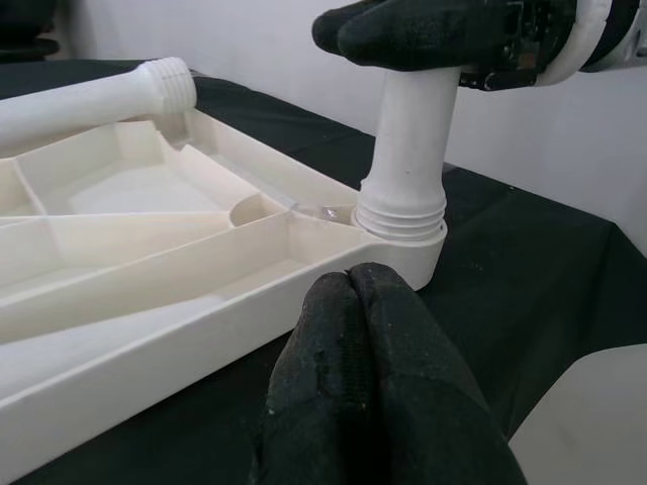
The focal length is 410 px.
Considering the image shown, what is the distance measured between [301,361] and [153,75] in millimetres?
376

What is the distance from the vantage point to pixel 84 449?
0.556 feet

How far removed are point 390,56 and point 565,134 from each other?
28.2 centimetres

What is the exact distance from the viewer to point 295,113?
23.98 inches

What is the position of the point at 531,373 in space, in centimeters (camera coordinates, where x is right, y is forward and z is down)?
(11.9, 24.0, 7.6)

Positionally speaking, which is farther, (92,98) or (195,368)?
(92,98)

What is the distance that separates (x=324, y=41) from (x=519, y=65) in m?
0.094

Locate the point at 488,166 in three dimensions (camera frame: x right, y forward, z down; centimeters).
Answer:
(17.5, 44.8, -8.4)

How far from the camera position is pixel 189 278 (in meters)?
0.238

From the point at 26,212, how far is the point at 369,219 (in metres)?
0.251

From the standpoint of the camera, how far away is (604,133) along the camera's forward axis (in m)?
0.363

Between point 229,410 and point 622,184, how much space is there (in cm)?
38.2

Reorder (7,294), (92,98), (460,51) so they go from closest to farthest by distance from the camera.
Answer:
1. (460,51)
2. (7,294)
3. (92,98)

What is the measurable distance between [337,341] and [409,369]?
12 millimetres

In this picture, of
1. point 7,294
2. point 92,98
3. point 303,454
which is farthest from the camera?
point 92,98

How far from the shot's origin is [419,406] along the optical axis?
58mm

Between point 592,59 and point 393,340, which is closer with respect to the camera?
point 393,340

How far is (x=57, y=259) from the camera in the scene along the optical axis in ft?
0.819

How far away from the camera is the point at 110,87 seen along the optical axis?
0.350m

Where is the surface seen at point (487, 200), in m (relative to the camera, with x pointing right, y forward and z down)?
(0.157, 0.406, -0.042)

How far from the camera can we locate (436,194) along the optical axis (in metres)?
0.242

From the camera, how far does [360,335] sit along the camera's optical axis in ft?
0.224

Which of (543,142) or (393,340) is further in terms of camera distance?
(543,142)
